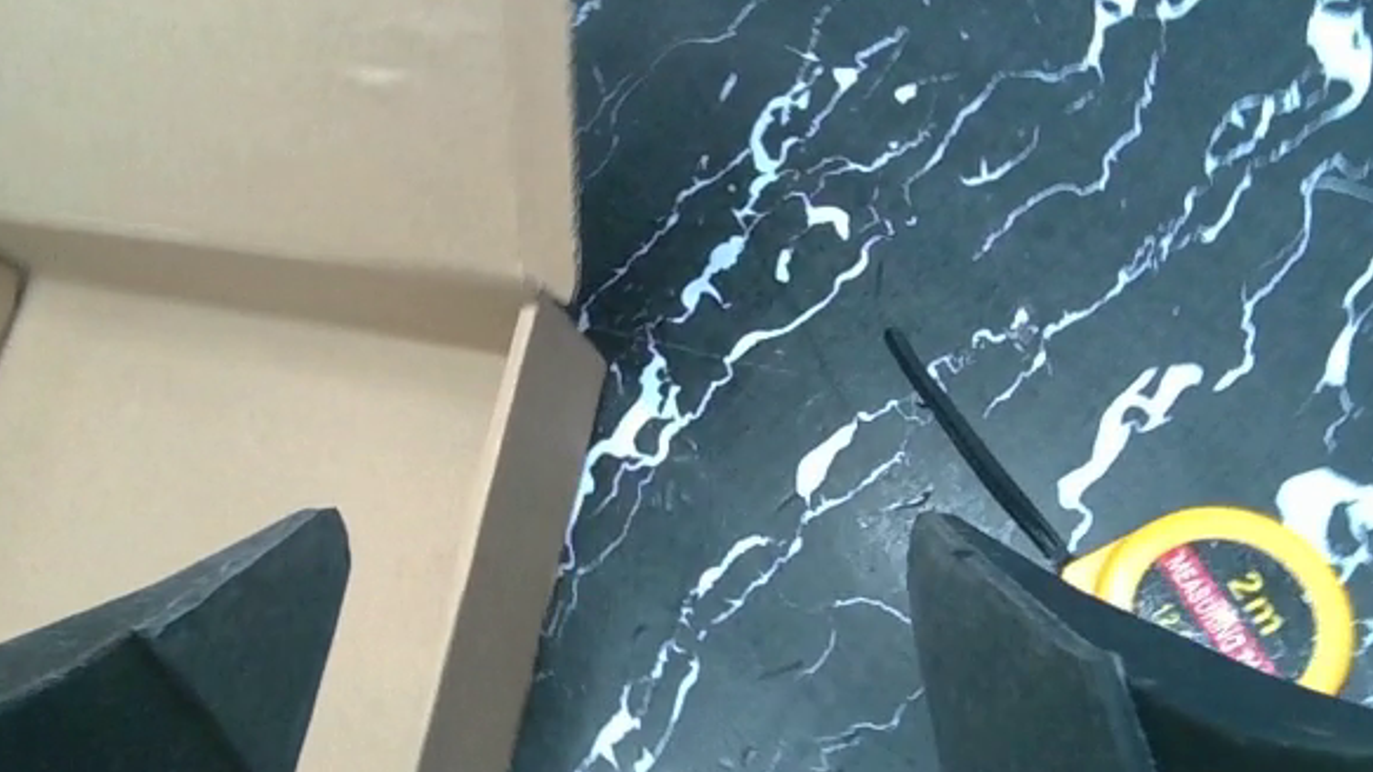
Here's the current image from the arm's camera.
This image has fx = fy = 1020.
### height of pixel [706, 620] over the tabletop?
Its height is 0mm.

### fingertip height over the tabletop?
The tips are 157mm up.

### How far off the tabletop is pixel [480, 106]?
Its height is 92mm.

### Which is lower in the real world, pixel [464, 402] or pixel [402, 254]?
Pixel [464, 402] is lower.

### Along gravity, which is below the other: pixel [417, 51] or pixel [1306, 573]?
It's pixel [1306, 573].

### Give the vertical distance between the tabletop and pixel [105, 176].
It's 78mm up.

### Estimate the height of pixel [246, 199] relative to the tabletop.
It's 74mm up.

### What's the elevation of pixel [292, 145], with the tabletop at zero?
It's 85mm up.

